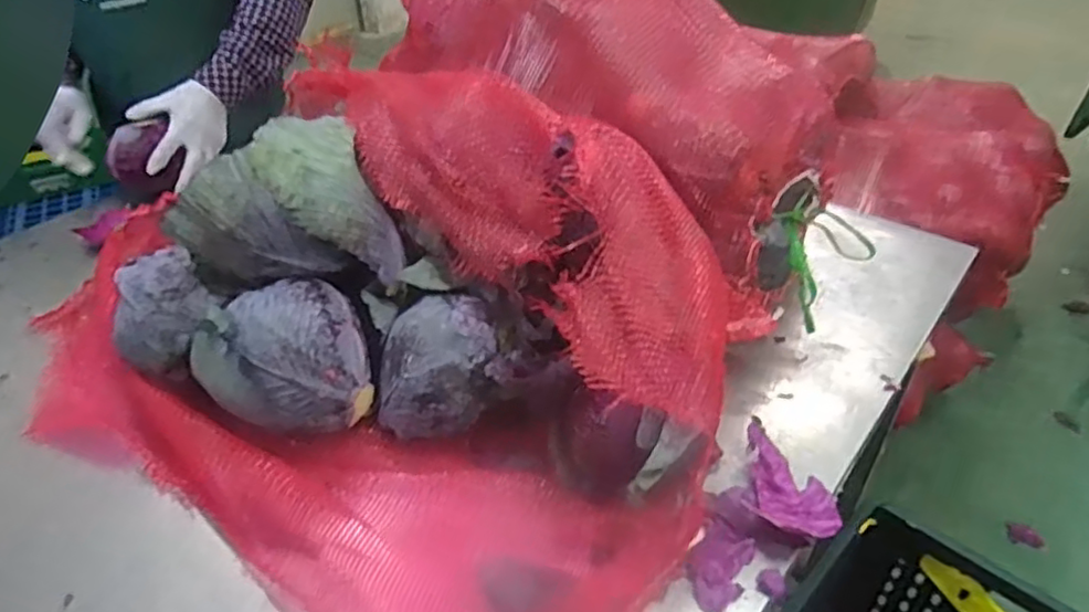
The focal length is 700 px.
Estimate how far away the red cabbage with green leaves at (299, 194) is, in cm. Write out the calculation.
Opposite edges: (163, 225), (396, 225)
Physical span: about 23.2 cm
Span in the image = 396 - 163 = 233 px
Distance from the camera = focal length * physical span / span in the image = 700 * 23.2 / 233 = 69.7 cm
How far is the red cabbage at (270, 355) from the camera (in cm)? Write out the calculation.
Opposite edges: (189, 355), (368, 355)
Physical span: about 17.6 cm
Span in the image = 368 - 189 = 179 px
Distance from the camera = focal length * physical span / span in the image = 700 * 17.6 / 179 = 68.8 cm
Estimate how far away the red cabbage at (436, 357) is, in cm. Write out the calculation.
Opposite edges: (436, 294), (436, 437)
Physical span: about 14.1 cm
Span in the image = 437 - 294 = 143 px
Distance from the camera = focal length * physical span / span in the image = 700 * 14.1 / 143 = 69.0 cm
